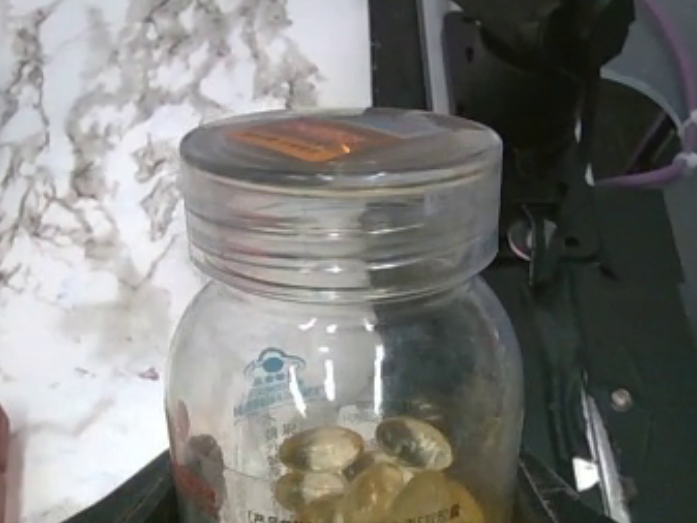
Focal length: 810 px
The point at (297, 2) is 0.000 metres above the work surface.
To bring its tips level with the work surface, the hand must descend 0.193 metres.
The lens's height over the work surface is 0.331 metres.
